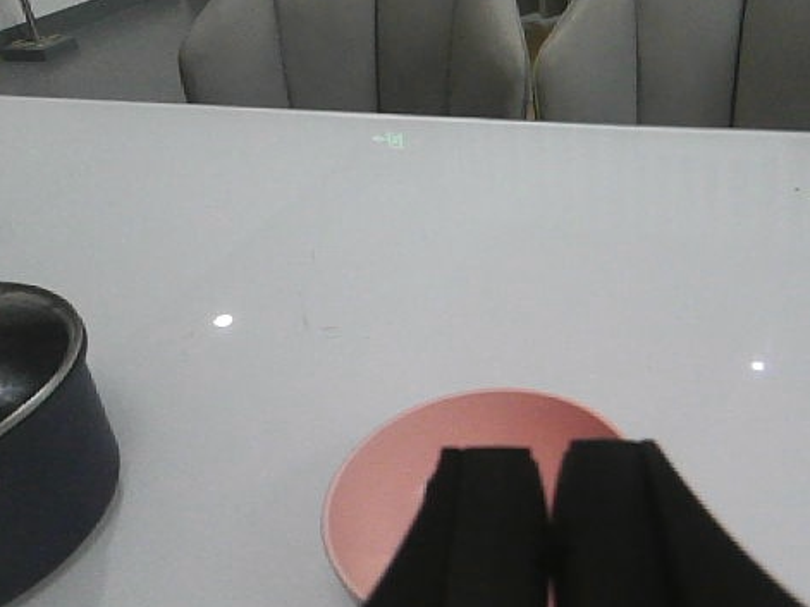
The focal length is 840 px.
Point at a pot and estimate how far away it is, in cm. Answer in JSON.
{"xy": [50, 447], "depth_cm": 37.5}
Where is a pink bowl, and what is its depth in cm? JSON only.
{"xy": [375, 494], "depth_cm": 37.6}
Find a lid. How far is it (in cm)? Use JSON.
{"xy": [31, 331], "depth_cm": 47.3}
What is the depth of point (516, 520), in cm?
9.2
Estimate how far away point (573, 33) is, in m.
1.05
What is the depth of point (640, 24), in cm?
108.0
